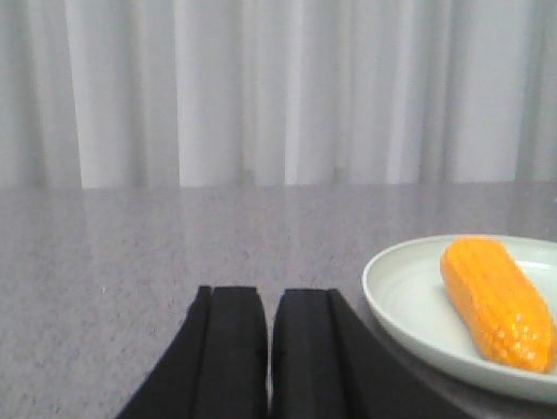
the plate at (x=410, y=303) vs the point at (x=438, y=359) nearer: The point at (x=438, y=359).
the point at (x=9, y=405) distance to camera: 0.279 m.
relative depth the point at (x=267, y=119) wrt the point at (x=338, y=360): 0.626 m.
the point at (x=5, y=196) camera distance: 0.699 m.
measured distance the point at (x=9, y=405) to the plate at (x=410, y=303): 0.255 m.
true distance the point at (x=5, y=196) to the point at (x=100, y=329): 0.432 m.
distance from the point at (x=338, y=360) to the point at (x=438, y=359): 0.210 m.
